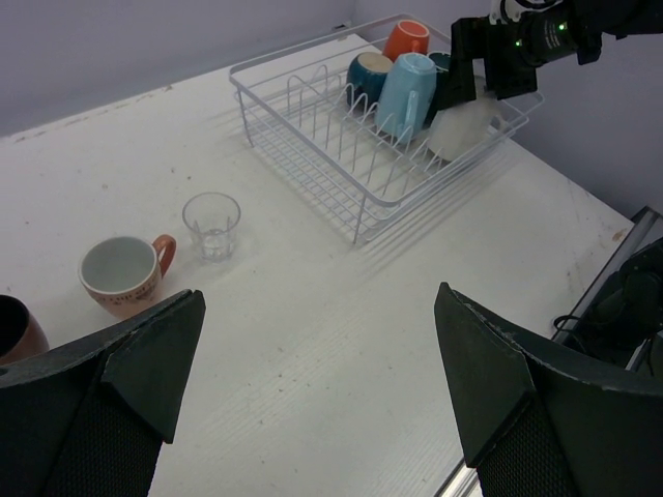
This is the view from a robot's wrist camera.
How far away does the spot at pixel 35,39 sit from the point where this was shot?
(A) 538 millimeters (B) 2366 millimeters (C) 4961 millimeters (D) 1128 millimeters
A
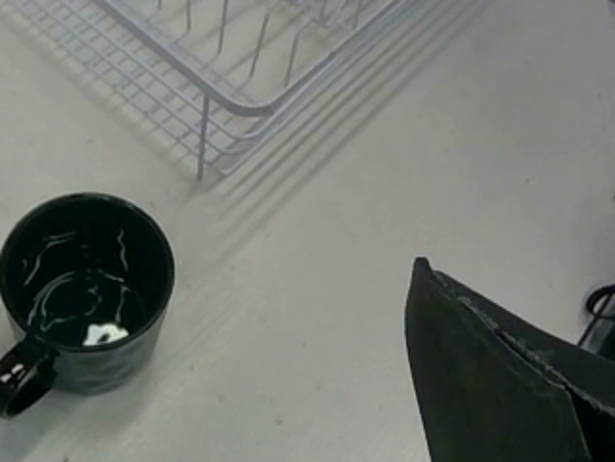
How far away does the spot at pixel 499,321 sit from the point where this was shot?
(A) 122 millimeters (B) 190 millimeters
A
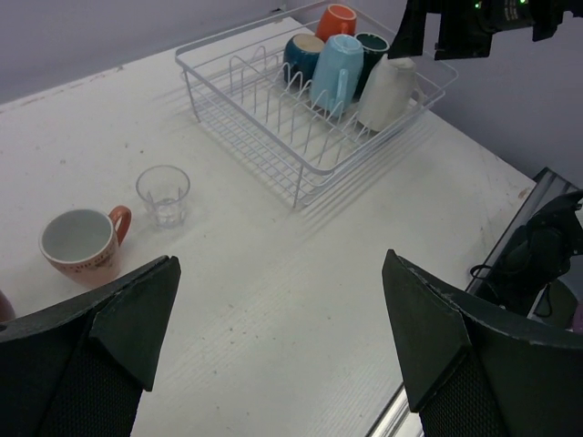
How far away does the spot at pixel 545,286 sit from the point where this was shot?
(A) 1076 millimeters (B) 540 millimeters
B
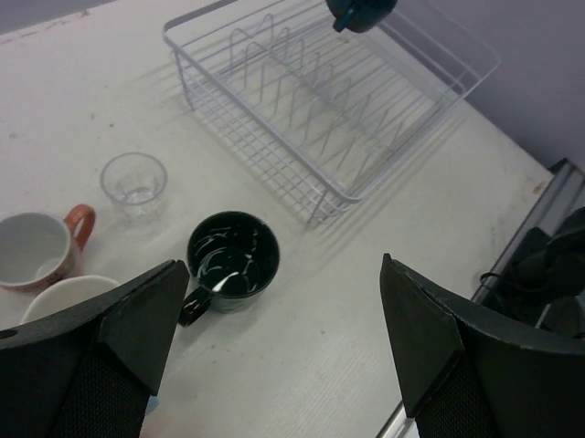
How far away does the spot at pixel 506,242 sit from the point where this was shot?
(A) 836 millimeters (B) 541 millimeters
B
